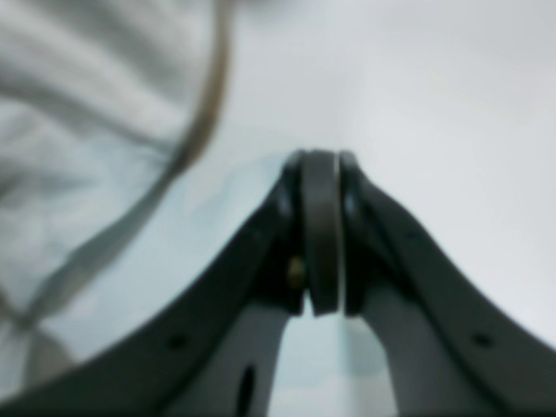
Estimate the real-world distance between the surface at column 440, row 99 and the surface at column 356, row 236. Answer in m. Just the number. 0.052
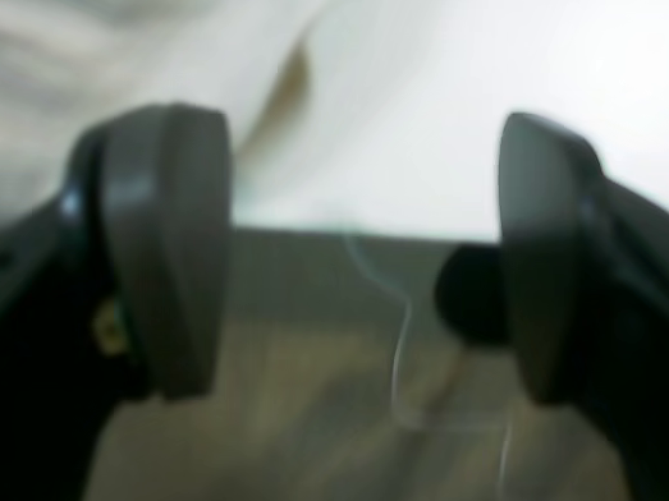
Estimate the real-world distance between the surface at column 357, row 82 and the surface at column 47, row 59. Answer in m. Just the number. 0.059
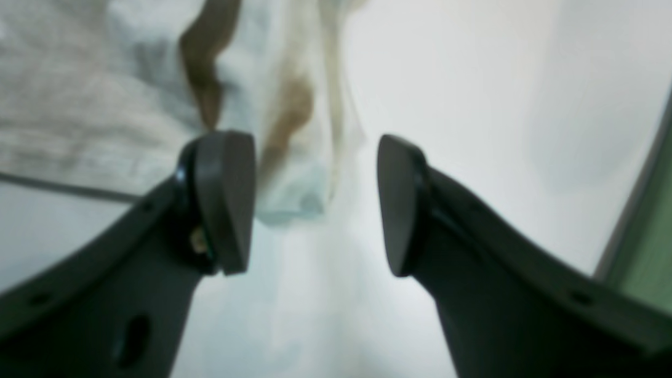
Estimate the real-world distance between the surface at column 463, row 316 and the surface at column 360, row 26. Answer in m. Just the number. 0.136
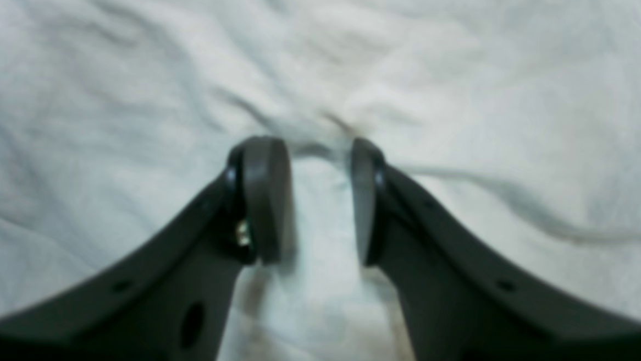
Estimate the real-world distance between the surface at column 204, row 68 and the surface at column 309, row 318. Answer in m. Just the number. 0.114
